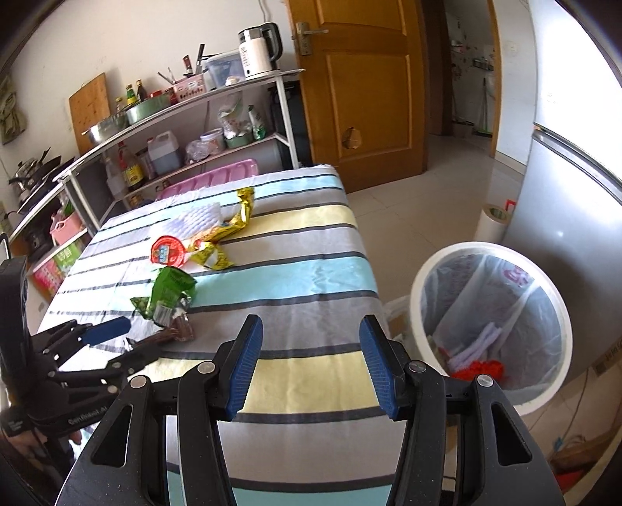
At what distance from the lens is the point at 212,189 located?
0.42 meters

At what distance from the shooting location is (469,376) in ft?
0.86

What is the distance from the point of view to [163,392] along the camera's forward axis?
63mm

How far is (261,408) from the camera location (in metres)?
0.14

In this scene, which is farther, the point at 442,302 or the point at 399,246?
the point at 399,246

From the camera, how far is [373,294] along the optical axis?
0.21m

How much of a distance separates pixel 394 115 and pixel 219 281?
132.9 centimetres

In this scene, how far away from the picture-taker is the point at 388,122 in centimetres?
111.6

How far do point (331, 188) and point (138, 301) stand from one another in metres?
0.30

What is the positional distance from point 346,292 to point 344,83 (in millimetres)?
1137

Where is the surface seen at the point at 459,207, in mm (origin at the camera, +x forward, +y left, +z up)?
(1130, -840, 303)

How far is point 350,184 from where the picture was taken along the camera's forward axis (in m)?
1.29

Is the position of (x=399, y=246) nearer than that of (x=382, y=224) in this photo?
Yes

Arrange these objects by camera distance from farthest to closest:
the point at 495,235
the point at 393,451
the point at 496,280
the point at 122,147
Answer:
the point at 122,147
the point at 495,235
the point at 496,280
the point at 393,451

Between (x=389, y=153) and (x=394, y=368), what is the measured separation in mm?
1415

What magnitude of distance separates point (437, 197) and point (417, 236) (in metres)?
0.43

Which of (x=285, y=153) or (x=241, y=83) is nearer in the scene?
(x=241, y=83)

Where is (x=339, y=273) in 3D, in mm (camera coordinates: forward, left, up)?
(226, -29, -11)

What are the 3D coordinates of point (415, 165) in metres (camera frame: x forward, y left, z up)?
(1.361, -0.692, 0.628)

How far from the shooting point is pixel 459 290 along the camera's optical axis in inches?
12.46

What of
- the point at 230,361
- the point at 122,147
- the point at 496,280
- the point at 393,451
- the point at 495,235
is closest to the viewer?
the point at 230,361

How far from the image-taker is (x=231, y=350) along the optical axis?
88 mm

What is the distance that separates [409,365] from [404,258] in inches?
35.88
